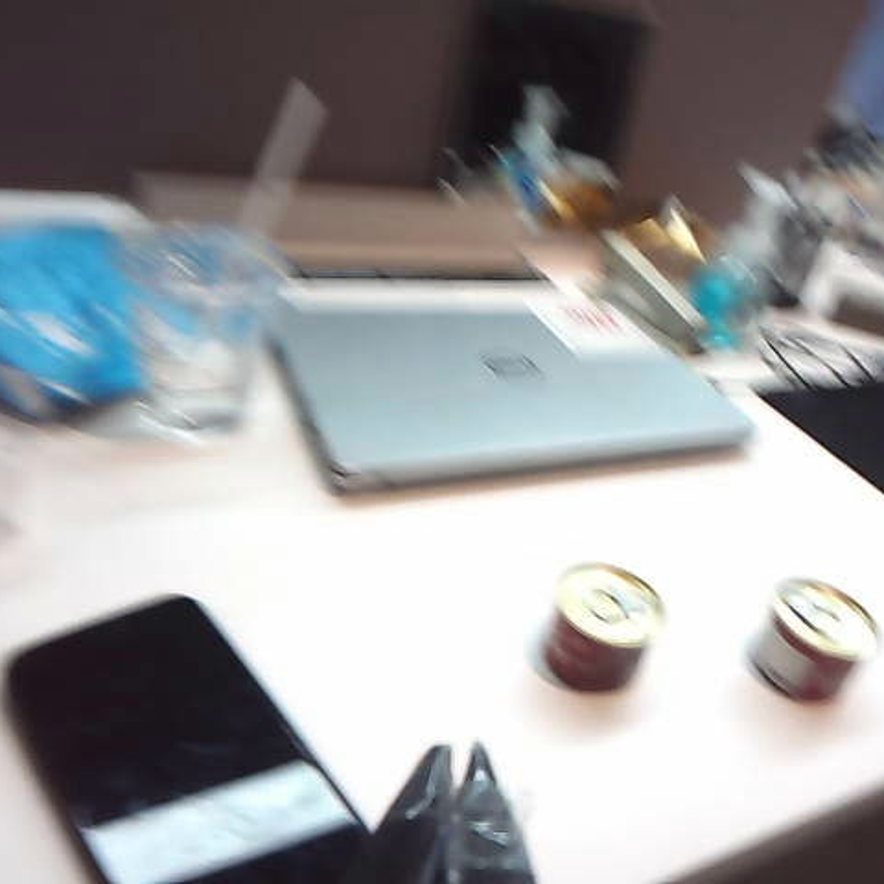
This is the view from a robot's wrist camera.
- The gripper needs to line up with the black phone at <174, 765>; what side-to-side move does that take? In mm, please.
- Left by 129 mm
- Along the viewing direction, how far away is the black phone at <174, 765>? In mm, please.
- Roughly 315 mm
